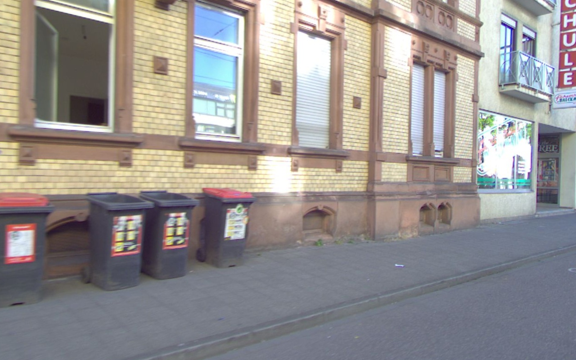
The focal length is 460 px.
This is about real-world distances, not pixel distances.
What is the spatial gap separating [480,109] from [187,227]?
1034 centimetres

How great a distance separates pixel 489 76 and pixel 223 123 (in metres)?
8.94

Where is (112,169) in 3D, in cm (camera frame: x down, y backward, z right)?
(-13, -592, -234)

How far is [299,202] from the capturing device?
8.23 meters

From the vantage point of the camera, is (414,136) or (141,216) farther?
(414,136)

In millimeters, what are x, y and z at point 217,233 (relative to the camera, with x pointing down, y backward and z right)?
(730, -6472, -1008)

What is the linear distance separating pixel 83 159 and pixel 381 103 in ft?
20.7

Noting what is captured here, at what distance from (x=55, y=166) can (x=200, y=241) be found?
231cm

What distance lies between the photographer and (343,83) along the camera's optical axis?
9182 mm

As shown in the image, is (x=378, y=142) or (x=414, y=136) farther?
(x=414, y=136)

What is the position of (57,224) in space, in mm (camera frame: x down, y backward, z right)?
(534, -5504, -2869)

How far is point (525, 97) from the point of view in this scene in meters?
15.4

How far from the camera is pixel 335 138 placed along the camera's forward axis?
9.11 metres

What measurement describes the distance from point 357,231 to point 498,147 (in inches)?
285

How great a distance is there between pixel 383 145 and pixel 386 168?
47 cm

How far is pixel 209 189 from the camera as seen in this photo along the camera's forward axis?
6549mm

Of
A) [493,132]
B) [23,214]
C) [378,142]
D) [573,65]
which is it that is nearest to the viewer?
[23,214]

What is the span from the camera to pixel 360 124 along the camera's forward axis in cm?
956

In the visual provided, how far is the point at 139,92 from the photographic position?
20.3ft

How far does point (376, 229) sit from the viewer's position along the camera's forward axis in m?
9.53

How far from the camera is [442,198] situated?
11.4 metres

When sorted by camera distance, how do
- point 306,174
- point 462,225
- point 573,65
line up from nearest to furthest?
point 306,174 → point 462,225 → point 573,65
